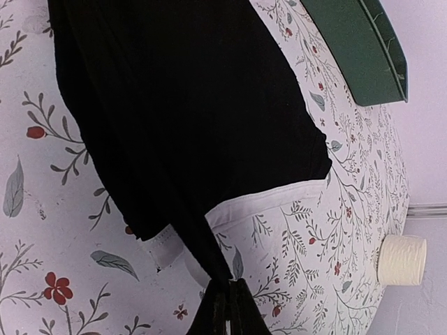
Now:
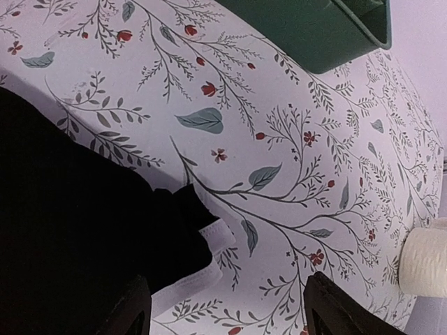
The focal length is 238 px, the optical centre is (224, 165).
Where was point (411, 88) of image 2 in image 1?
[397, 143]
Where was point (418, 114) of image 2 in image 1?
[399, 162]
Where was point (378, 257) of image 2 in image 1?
[371, 239]
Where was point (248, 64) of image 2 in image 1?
[334, 83]
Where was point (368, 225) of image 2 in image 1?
[369, 211]
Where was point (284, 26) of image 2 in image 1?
[357, 71]
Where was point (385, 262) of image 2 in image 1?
[373, 245]
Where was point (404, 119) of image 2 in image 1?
[391, 159]
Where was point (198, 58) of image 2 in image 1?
[317, 67]
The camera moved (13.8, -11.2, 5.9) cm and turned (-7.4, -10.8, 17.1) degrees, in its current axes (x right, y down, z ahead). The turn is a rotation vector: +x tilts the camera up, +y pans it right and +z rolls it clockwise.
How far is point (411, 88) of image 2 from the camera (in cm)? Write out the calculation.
Same point in image 1: (397, 143)
Lens distortion: too large to triangulate
Depth: about 33.0 cm
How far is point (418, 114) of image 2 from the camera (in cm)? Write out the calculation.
Same point in image 1: (399, 162)
Lens distortion: too large to triangulate
Depth: about 32.7 cm
